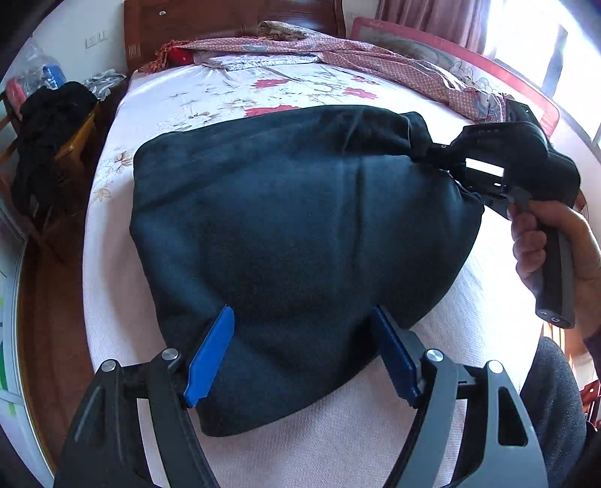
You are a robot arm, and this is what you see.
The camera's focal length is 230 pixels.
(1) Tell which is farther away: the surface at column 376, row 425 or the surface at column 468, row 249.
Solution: surface at column 468, row 249
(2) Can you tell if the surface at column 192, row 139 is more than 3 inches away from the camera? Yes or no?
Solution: Yes
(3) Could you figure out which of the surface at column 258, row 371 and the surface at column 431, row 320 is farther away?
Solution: surface at column 431, row 320
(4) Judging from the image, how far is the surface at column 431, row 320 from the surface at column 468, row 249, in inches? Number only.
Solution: 2.4
